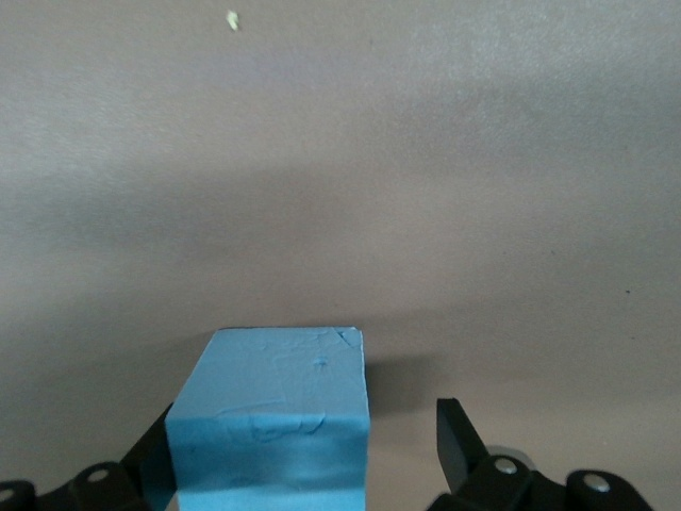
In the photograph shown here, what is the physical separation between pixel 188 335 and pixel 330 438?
90mm

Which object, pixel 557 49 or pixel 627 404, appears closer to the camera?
pixel 557 49

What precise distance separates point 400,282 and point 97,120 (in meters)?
0.13

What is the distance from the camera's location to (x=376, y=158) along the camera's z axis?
0.526ft

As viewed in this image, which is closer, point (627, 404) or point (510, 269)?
point (510, 269)

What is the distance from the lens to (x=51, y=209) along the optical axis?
162 millimetres

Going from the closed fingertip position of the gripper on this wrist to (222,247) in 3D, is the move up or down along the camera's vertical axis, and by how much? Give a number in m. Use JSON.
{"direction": "up", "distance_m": 0.064}

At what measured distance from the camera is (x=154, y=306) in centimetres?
17.6

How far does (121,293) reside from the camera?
17.3 cm

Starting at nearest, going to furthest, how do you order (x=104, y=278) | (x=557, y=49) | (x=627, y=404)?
1. (x=557, y=49)
2. (x=104, y=278)
3. (x=627, y=404)

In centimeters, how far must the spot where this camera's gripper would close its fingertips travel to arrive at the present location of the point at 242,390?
4.2

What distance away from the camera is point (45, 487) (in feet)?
0.67

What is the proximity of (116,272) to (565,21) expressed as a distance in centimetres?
19.8

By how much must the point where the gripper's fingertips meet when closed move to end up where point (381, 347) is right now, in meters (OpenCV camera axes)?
(0.028, -0.019, 0.023)

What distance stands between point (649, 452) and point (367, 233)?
186 millimetres

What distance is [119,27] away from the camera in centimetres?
14.4

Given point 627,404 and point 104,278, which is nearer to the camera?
point 104,278

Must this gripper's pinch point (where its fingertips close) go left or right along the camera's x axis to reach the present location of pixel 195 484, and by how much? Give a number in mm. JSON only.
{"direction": "left", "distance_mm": 34}

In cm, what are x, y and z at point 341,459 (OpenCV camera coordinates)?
(-0.1, 6.1, 12.3)

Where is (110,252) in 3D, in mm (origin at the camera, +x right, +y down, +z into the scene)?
(-96, -2, 168)

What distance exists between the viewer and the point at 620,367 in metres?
0.19

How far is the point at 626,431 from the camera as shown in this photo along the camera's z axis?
203 millimetres

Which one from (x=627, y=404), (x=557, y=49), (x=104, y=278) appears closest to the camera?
(x=557, y=49)

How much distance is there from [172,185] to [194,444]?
9.6cm

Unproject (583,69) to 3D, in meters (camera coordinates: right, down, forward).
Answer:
(0.089, -0.070, 0.152)

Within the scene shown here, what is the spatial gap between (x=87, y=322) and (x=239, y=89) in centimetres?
11.8

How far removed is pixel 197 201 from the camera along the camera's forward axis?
16.4 cm
